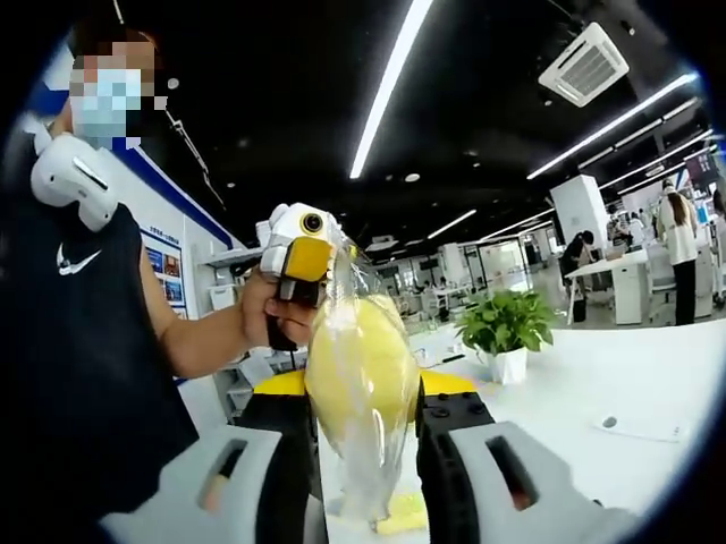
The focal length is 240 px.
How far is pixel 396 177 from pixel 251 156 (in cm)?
199.1

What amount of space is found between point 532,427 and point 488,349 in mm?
337

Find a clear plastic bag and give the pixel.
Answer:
[361, 367]

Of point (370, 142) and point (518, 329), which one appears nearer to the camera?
point (518, 329)

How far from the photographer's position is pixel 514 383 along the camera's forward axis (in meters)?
0.631

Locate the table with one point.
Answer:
(659, 380)

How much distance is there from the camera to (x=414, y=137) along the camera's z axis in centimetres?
242.5

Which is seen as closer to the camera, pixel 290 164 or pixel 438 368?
pixel 438 368

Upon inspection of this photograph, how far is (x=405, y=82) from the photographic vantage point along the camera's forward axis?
1.575 m

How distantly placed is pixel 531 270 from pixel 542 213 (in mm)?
1434

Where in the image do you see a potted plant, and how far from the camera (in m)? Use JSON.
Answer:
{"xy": [506, 328], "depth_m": 0.626}

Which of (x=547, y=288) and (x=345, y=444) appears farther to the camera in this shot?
(x=547, y=288)

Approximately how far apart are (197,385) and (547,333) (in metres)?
2.501

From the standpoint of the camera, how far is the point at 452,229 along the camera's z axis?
563.3 centimetres

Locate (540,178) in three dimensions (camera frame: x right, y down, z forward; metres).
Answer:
(3.584, -1.831, 3.657)

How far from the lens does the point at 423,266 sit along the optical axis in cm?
582.8

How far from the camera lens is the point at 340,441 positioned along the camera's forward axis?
0.238 feet

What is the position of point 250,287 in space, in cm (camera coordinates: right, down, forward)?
(-12.6, 2.1, 24.2)

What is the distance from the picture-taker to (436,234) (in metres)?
5.696

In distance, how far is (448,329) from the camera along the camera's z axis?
1.718 m
